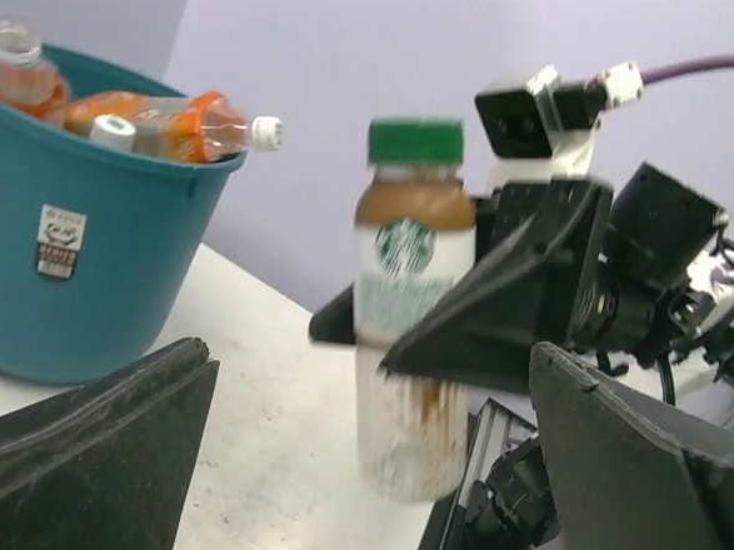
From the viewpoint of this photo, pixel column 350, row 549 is 0.528 m away.
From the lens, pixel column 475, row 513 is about 0.598 m away.
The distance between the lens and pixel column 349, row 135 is 0.838 m.
